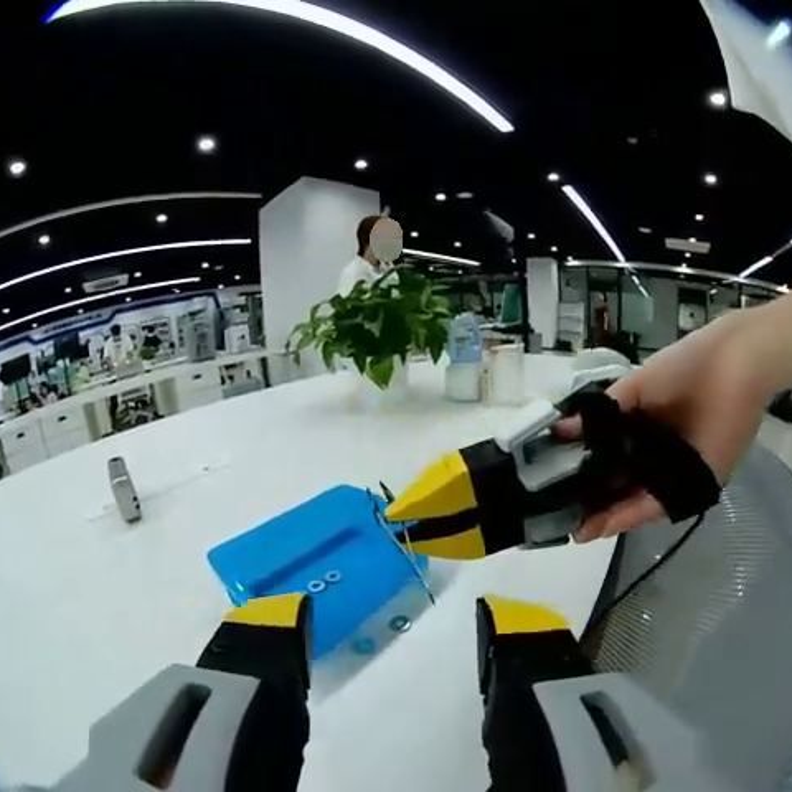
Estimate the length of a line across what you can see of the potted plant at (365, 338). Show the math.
Real size: about 31.9 cm
Edge pixels: (323, 360), (444, 298)
Size in the image = sqrt((444 - 323)^2 + (360 - 298)^2) = 136 px
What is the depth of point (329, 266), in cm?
279.0
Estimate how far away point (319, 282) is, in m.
2.771
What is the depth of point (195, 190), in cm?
238.7
